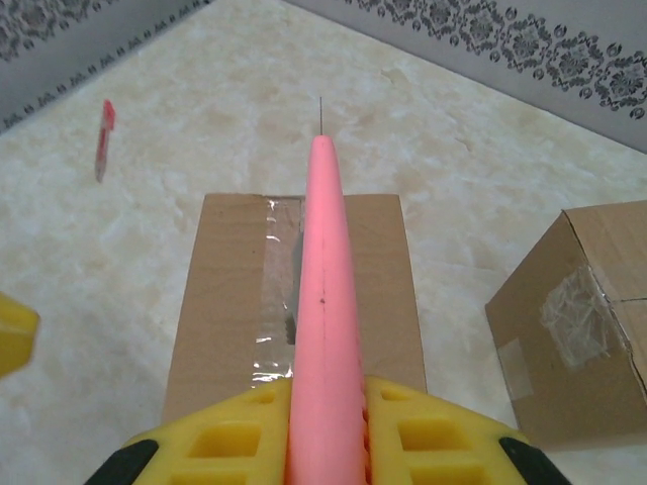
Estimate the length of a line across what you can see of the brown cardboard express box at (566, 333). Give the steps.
True size ≈ 16.6 cm
Endpoints: (566, 210), (566, 448)
Size in pixels = 448 - 210 = 238 px
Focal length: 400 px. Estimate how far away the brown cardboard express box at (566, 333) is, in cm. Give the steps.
Distance = focal length · true size / size in pixels = 400 · 16.6 / 238 = 27.9 cm
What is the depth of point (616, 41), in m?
0.43
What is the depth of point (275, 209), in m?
0.26
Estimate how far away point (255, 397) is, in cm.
8.1
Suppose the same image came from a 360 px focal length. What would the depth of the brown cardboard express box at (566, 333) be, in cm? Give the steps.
Distance = focal length · true size / size in pixels = 360 · 16.6 / 238 = 25.1 cm
